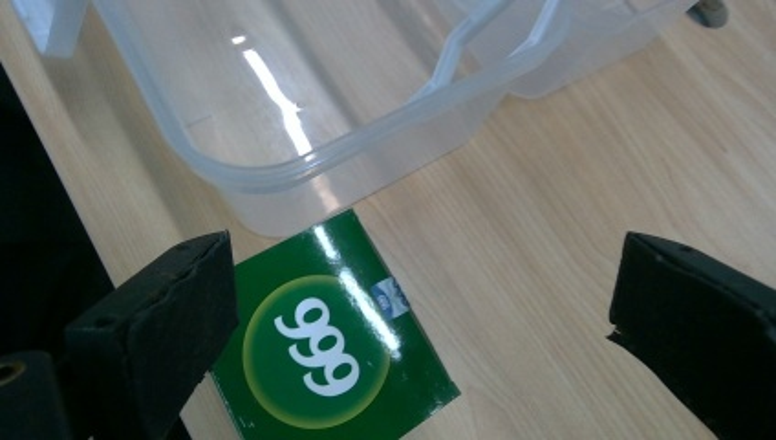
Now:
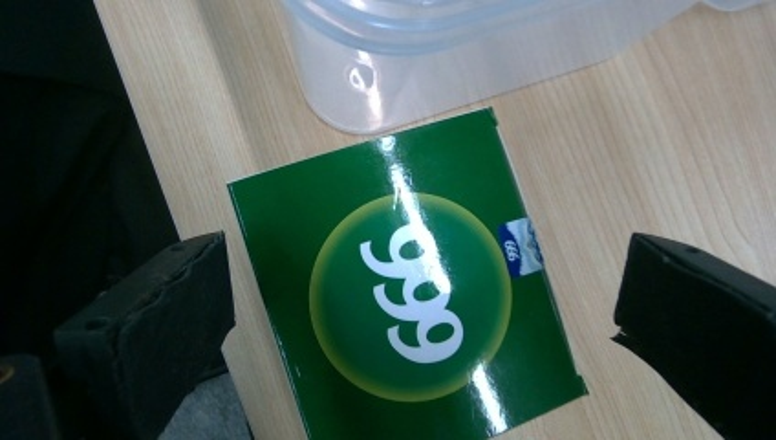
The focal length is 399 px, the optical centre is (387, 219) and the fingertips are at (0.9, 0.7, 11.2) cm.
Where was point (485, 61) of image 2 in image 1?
[371, 164]
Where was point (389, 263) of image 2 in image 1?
[297, 328]
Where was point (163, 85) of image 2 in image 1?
[121, 229]
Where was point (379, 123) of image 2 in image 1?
[296, 226]
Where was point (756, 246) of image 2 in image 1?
[614, 259]
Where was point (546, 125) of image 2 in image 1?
[428, 200]
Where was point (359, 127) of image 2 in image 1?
[280, 232]
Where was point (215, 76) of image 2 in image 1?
[162, 215]
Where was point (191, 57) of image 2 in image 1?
[141, 204]
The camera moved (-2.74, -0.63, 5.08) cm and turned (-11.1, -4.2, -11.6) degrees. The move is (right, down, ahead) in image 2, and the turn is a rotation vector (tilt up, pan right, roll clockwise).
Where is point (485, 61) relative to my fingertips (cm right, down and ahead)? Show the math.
Same point in image 1: (371, 164)
Lens distortion: small
Corrected for the turn = (371, 164) rotated by (11.1, 4.2, 11.6) degrees = (420, 83)
Parallax in x = 420 - 485 = -65 px
Pixels from centre = 420 - 387 = 33 px
Depth = (focal length · move right - pixels from centre · move ahead) / parallax = (399 · (-2.74) - 33 · 5.08) / (-65) = (-1093.26 - 167.64) / (-65) = -1260.9 / (-65) = 19.4 cm
Right of the camera = (x - centre x) · depth / focal length = (485 - 387) · 19.4 / 399 = 4.8 cm
Down from the camera = (y - centre y) · depth / focal length = (61 - 219) · 19.4 / 399 = -7.7 cm
Offset = (right, down, depth) - fingertips = (4.8, -7.7, 19.4) - (0.9, 0.7, 11.2) = (3.9, -8.4, 8.2) cm
Would closing now pinch that exact spot? no
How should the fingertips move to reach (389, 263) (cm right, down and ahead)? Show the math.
Same point in image 1: (297, 328)
Lens distortion: small
Corrected for the turn = (297, 328) rotated by (11.1, 4.2, 11.6) degrees = (318, 231)
Parallax in x = 318 - 389 = -71 px
Pixels from centre = 318 - 387 = -69 px
Depth = (focal length · move right - pixels from centre · move ahead) / parallax = (399 · (-2.74) - (-69) · 5.08) / (-71) = (-1093.26 - (-350.52)) / (-71) = -742.74 / (-71) = 10.5 cm
Right of the camera = (x - centre x) · depth / focal length = (389 - 387) · 10.5 / 399 = 0.1 cm
Down from the camera = (y - centre y) · depth / focal length = (263 - 219) · 10.5 / 399 = 1.2 cm
Offset = (right, down, depth) - fingertips = (0.1, 1.2, 10.5) - (0.9, 0.7, 11.2) = (-0.8, 0.5, -0.7) cm
Would closing now pinch that exact spot? yes
